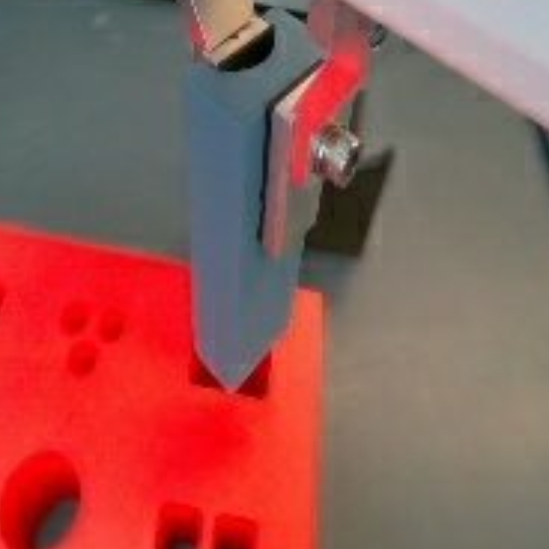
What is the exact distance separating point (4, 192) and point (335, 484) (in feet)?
0.930

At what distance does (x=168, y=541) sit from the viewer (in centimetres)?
21.5

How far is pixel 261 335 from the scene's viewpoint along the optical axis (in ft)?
0.614

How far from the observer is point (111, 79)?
41.2 cm

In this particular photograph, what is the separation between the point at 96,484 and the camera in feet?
0.662

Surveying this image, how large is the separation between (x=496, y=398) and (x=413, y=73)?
25.7 centimetres

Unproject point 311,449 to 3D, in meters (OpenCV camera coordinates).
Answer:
(0.018, 0.063, 0.226)

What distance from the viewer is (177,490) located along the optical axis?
0.206m

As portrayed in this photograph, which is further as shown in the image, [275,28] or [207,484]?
[207,484]

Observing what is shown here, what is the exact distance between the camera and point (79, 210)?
33.7 centimetres

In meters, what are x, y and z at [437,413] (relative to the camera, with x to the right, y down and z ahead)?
(0.101, 0.065, 0.300)

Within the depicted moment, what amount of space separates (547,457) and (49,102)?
41.9 cm

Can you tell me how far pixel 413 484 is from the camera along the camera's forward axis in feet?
0.907

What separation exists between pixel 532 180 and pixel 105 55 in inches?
15.16

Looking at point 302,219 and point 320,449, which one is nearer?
point 302,219

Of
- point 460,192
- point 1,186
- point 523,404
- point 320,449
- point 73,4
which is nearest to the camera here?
point 320,449

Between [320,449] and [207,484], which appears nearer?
[207,484]

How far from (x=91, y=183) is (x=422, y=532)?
0.949 feet

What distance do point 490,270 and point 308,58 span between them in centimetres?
27.8

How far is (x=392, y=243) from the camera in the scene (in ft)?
1.189

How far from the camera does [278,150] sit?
12.2 centimetres

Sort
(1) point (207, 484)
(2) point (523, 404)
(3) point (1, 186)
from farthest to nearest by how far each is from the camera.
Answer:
(3) point (1, 186), (2) point (523, 404), (1) point (207, 484)

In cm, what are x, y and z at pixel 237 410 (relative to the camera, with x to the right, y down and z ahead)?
(-1.9, 5.0, 22.9)
